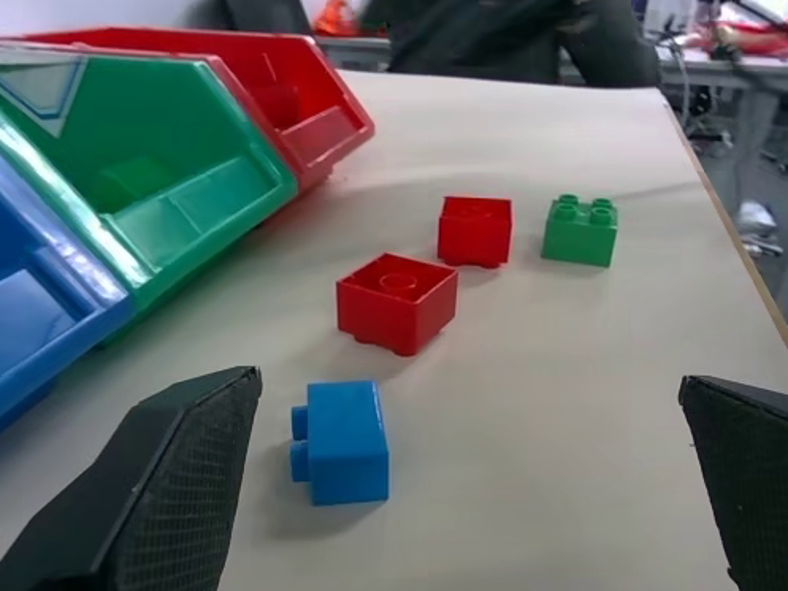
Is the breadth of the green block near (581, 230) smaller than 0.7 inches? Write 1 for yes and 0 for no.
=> 0
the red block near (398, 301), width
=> 1.7 inches.
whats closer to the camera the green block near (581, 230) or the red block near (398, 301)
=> The red block.
